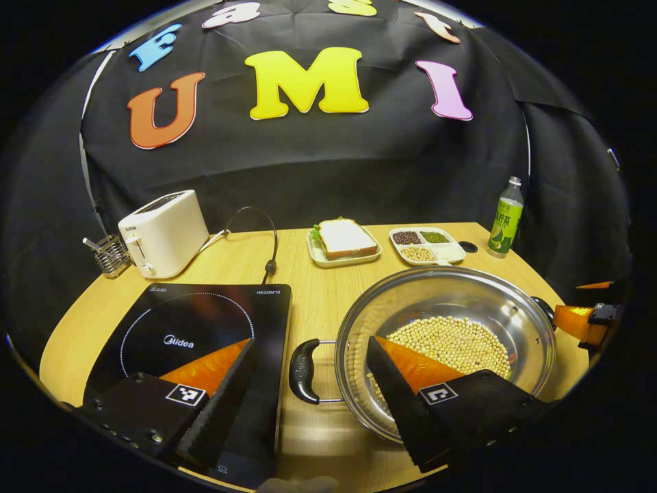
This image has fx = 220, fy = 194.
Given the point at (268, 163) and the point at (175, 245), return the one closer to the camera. The point at (175, 245)
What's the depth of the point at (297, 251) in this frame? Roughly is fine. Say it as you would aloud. Forty-eight centimetres
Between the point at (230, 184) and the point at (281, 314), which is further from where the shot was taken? The point at (230, 184)
